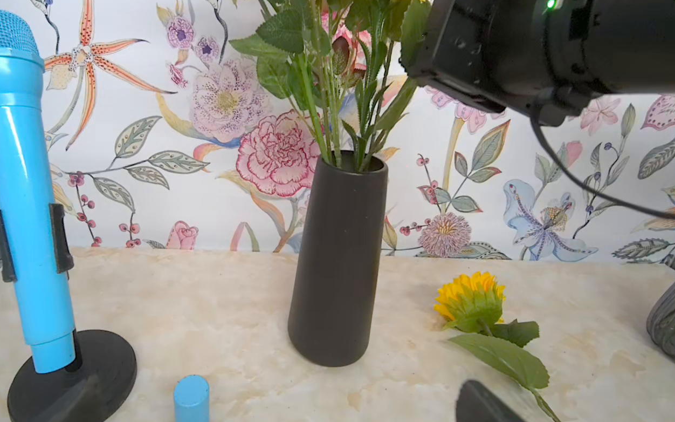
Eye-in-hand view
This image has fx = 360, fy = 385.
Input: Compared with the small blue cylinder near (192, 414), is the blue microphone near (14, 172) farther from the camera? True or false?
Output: False
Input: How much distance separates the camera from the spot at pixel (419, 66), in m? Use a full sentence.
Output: Measured from the camera, the spot at pixel (419, 66) is 0.207 m away.
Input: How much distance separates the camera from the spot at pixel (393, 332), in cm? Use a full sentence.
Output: From the viewpoint of this photo, the spot at pixel (393, 332) is 47.9 cm away.
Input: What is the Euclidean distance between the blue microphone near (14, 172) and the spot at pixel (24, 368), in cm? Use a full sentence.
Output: The segment joining the blue microphone near (14, 172) and the spot at pixel (24, 368) has a length of 21.4 cm.
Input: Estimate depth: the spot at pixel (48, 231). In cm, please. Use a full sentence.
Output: The distance between the lens and the spot at pixel (48, 231) is 22.3 cm.
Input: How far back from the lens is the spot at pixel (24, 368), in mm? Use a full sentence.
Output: The camera is separated from the spot at pixel (24, 368) by 312 mm.
